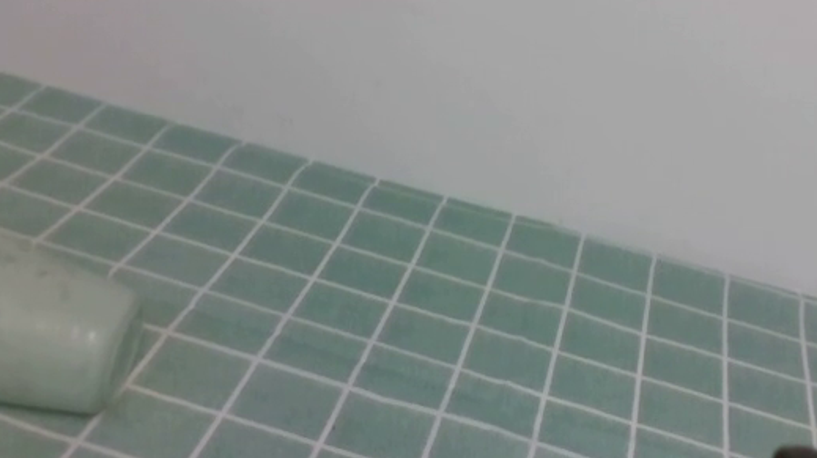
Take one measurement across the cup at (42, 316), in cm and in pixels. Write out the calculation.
True size ≈ 7.1 cm
Endpoints: (28, 406), (52, 254)
Apparent size = √((52 - 28)² + (406 - 254)²) = 154 px
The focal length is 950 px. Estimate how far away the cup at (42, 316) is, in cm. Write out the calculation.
Distance from the camera = focal length × true size / apparent size = 950 × 7.1 / 154 = 43.8 cm
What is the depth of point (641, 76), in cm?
57.2
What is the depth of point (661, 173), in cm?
60.6
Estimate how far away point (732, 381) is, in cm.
54.6
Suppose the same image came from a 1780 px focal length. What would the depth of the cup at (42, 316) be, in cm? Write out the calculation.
Distance from the camera = focal length × true size / apparent size = 1780 × 7.1 / 154 = 82.1 cm
